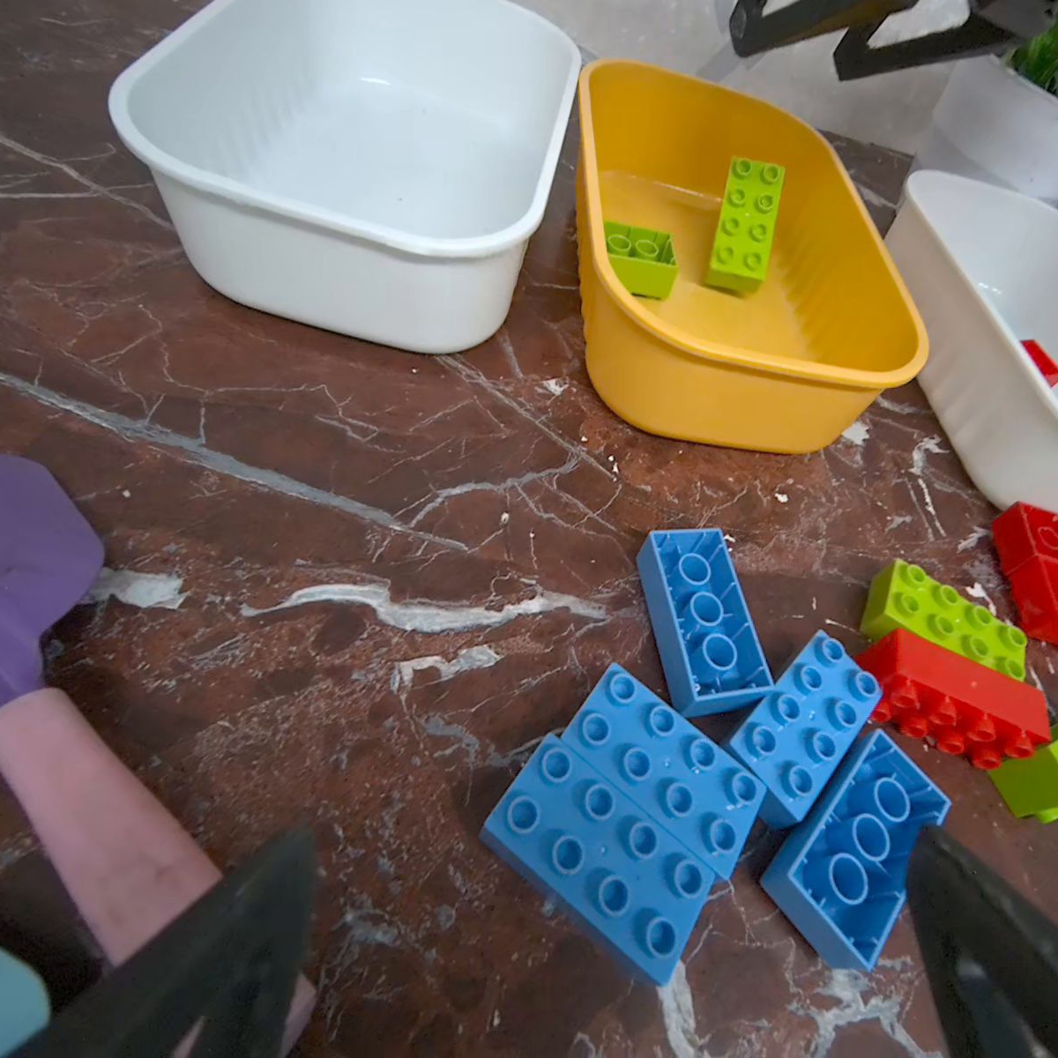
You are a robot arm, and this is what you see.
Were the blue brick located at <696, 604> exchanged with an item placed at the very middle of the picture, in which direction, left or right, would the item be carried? Right
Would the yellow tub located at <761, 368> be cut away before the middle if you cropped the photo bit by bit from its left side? No
